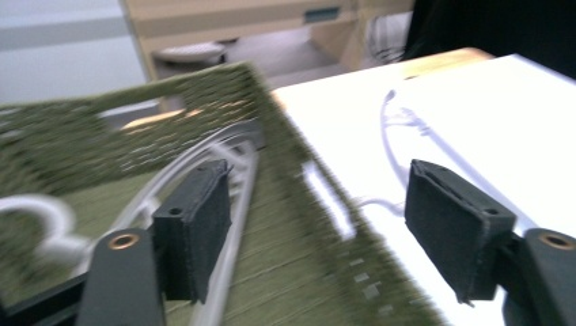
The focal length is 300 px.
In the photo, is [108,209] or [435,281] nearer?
[435,281]

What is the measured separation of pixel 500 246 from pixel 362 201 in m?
0.274

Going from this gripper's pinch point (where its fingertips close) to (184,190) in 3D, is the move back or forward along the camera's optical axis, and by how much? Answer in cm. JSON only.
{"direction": "back", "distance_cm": 3.1}

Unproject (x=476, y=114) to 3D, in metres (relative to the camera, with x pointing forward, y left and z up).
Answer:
(0.478, -0.306, 0.079)

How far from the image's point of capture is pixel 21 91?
43.40 inches

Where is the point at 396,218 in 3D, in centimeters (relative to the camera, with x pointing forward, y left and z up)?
(32.7, -11.9, -6.1)

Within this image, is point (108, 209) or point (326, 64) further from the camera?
point (326, 64)

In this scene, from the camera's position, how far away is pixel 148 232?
68mm

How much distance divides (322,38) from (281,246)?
6.625 feet

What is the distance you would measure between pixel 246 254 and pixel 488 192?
0.298 m

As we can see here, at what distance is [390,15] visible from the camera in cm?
184.9

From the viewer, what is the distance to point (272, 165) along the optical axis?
0.357m

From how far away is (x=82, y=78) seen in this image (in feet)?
3.877

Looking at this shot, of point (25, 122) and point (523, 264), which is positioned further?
point (25, 122)

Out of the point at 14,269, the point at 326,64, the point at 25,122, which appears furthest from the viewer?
the point at 326,64

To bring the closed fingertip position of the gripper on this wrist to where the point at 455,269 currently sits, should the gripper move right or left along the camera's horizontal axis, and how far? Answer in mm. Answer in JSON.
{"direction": "right", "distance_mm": 34}

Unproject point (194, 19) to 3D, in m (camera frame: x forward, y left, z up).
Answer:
(1.291, 0.412, 0.631)

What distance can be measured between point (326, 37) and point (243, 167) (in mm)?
1892

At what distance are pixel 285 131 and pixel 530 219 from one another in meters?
0.294

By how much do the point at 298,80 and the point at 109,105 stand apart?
153.8 cm

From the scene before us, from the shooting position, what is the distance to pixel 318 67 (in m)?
1.890

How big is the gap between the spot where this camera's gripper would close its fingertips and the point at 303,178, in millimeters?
156

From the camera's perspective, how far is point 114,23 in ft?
3.718

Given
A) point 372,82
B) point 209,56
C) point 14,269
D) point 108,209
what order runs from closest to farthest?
1. point 14,269
2. point 108,209
3. point 372,82
4. point 209,56

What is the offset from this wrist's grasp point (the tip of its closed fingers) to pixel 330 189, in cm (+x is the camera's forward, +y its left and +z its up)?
(9.9, -2.1, -1.2)

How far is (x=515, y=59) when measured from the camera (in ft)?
2.069

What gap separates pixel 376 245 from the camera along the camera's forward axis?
17.4 cm
